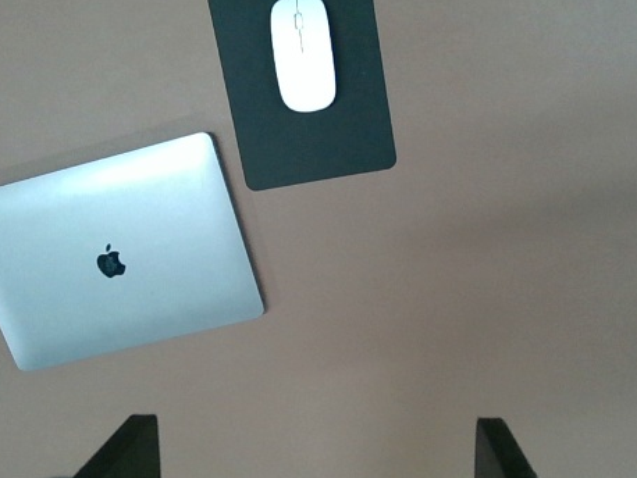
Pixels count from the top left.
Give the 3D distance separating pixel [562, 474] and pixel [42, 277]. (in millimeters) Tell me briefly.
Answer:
The 3D distance between pixel [562, 474] and pixel [42, 277] comes to 667 mm.
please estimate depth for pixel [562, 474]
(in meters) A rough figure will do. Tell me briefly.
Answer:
The z-distance from the camera to pixel [562, 474] is 0.65 m.
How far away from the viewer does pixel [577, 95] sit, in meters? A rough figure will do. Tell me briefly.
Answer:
Pixel [577, 95] has a depth from the camera of 0.55 m.
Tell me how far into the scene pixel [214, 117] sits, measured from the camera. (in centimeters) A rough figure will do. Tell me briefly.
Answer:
The distance from the camera to pixel [214, 117] is 58 cm.
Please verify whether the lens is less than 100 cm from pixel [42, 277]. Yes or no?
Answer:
Yes
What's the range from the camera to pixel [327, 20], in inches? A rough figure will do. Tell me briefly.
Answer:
In camera coordinates, pixel [327, 20] has a depth of 21 in.
